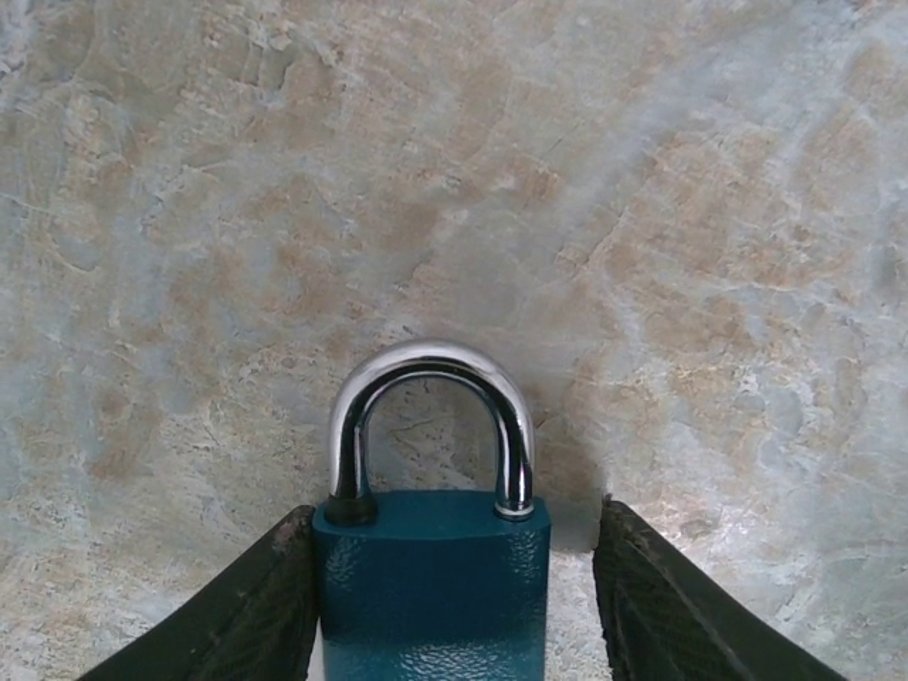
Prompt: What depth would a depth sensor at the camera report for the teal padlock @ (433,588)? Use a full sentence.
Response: From the look of it, the teal padlock @ (433,588) is 0.080 m from the camera.

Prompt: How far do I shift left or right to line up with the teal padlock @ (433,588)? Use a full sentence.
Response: Laterally, the teal padlock @ (433,588) lies away from the gripper tips by 0.004 m to the left.

